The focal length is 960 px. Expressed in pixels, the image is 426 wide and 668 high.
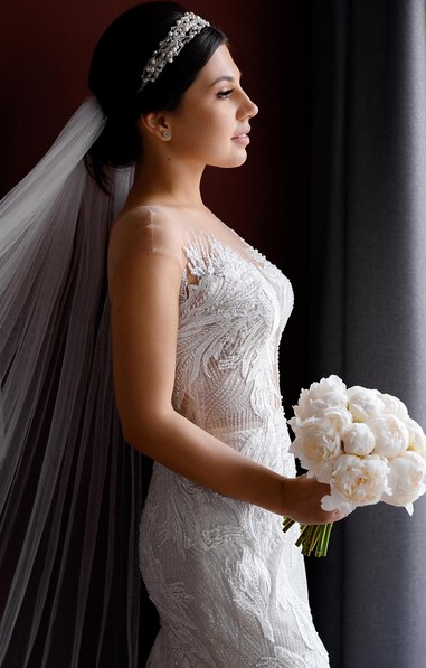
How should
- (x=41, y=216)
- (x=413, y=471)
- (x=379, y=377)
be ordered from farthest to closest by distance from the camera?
(x=379, y=377) → (x=41, y=216) → (x=413, y=471)

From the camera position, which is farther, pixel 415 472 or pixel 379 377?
pixel 379 377

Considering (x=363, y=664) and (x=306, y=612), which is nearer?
(x=306, y=612)

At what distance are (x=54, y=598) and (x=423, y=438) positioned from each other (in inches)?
35.2

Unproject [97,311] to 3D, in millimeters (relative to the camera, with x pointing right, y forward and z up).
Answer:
(-261, 2185, 51)

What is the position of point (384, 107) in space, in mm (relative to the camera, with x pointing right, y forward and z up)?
(447, 2520, 590)

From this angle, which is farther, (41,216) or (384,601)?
(384,601)

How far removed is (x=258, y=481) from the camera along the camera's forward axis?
6.05 feet

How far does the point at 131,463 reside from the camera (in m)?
2.21

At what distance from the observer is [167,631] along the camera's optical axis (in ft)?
6.68

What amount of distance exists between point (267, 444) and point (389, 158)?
2.97ft

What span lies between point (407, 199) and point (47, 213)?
0.96 m

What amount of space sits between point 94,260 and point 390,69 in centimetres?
94

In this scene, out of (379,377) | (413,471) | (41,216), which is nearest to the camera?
(413,471)

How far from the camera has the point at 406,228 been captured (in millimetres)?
2492

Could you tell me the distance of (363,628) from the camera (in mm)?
2582

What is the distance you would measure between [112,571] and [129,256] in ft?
2.48

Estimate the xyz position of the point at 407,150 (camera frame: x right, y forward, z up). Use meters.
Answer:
(0.50, 2.48, 0.47)

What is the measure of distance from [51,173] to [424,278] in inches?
40.9

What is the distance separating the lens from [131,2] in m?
2.39

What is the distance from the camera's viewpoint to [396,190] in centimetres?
250

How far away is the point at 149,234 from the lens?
6.25ft

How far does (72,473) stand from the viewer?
2.15 metres
